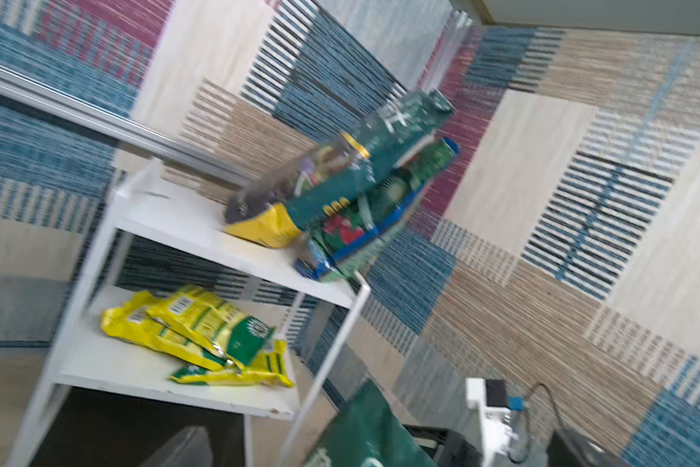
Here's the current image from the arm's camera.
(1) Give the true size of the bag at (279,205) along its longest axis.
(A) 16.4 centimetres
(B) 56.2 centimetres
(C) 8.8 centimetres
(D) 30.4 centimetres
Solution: (D)
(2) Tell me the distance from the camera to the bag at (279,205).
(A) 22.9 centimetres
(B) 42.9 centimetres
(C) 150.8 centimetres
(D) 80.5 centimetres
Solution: (B)
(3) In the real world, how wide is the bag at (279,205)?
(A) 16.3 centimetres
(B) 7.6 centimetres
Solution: (B)
